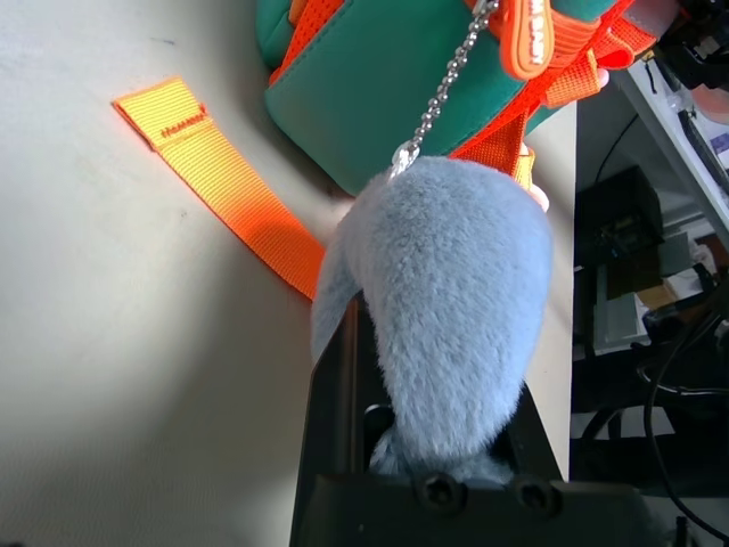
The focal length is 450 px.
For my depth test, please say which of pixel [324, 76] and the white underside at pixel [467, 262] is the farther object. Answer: pixel [324, 76]
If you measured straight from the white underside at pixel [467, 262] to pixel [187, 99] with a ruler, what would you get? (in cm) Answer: 13.4 cm
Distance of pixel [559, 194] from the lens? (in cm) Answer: 37.4 cm
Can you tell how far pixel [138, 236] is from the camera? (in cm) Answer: 14.1 cm
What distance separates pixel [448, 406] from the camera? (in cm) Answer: 8.0 cm
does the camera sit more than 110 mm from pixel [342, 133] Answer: yes
